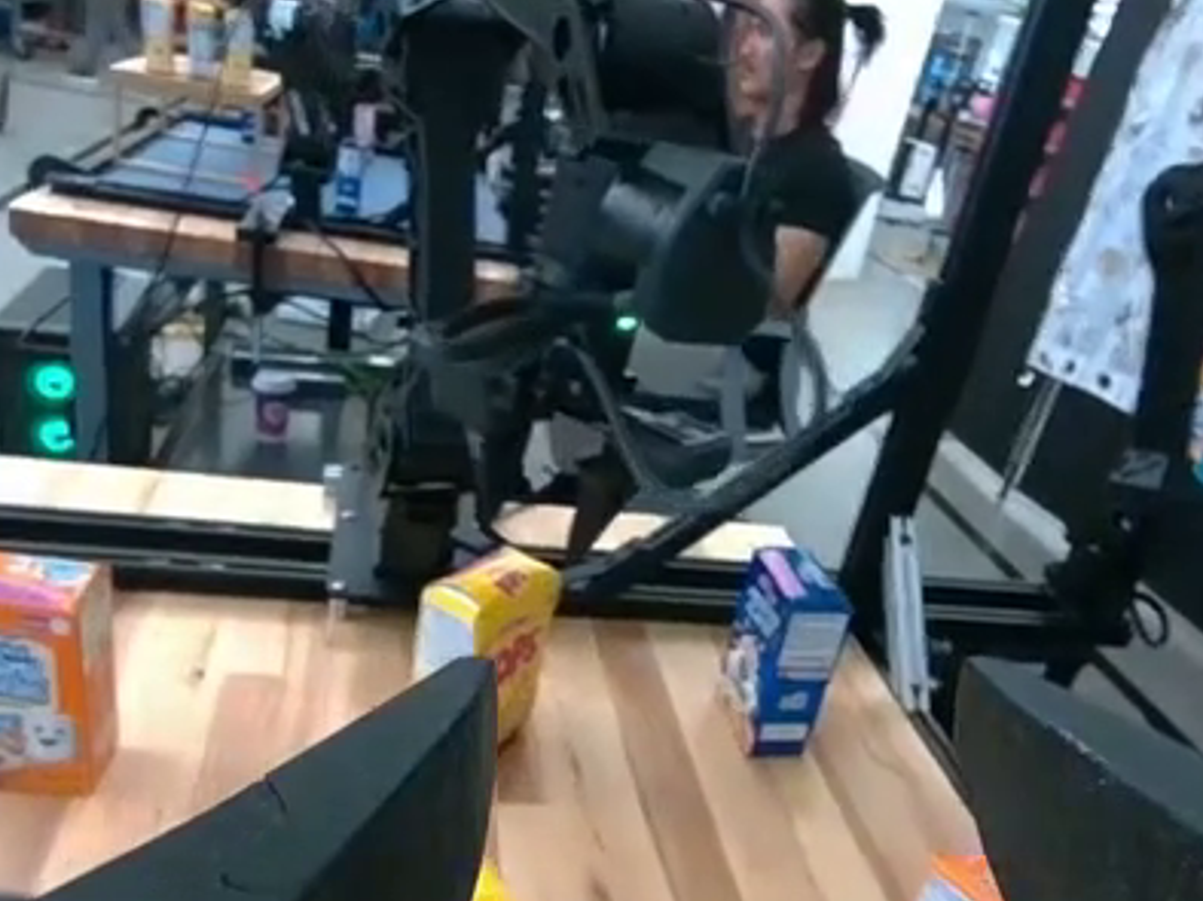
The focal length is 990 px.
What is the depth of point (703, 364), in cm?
45.2
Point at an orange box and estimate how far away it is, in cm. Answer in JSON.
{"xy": [16, 612], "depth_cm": 46.3}
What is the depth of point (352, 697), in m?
0.637
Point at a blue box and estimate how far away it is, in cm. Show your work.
Location: (789, 621)
Edge pixels: (758, 754), (808, 553)
Apparent span = sqrt((808 - 758)^2 + (754 - 553)^2) = 207 px
Actual span ≈ 13.9 cm
Depth = focal length * actual span / apparent span = 990 * 13.9 / 207 = 66.5 cm
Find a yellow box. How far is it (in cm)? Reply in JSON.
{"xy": [493, 603], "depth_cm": 54.2}
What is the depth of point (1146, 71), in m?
3.339
